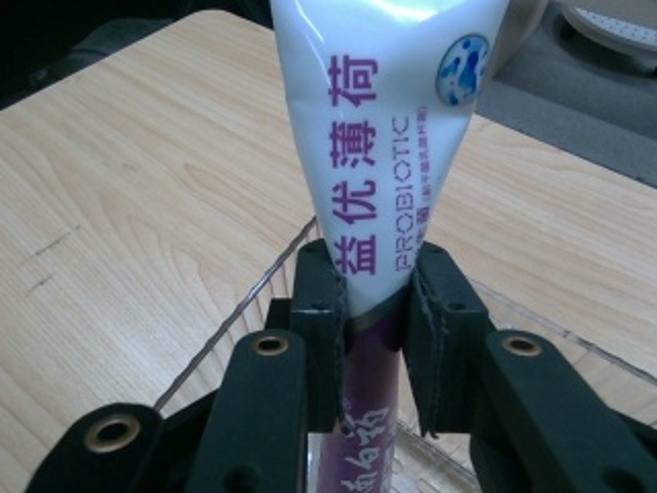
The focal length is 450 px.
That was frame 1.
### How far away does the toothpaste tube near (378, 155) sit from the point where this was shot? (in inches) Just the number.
3.2

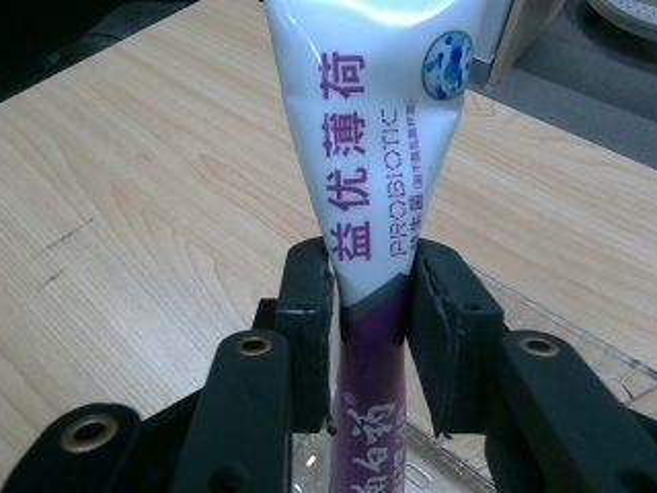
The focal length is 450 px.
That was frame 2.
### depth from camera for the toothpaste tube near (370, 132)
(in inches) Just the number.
3.2

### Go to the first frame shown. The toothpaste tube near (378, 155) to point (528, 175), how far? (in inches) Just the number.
10.8

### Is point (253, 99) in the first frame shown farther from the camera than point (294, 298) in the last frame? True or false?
true

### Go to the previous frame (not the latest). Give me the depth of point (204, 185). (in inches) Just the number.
12.0

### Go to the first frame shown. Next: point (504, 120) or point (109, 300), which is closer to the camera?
point (109, 300)

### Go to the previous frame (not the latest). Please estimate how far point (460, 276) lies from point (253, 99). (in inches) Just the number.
12.4

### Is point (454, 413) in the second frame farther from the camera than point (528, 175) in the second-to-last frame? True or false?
false

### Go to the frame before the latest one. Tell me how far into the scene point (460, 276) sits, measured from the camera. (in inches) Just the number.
3.4

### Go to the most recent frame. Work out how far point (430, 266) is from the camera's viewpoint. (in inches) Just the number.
3.5

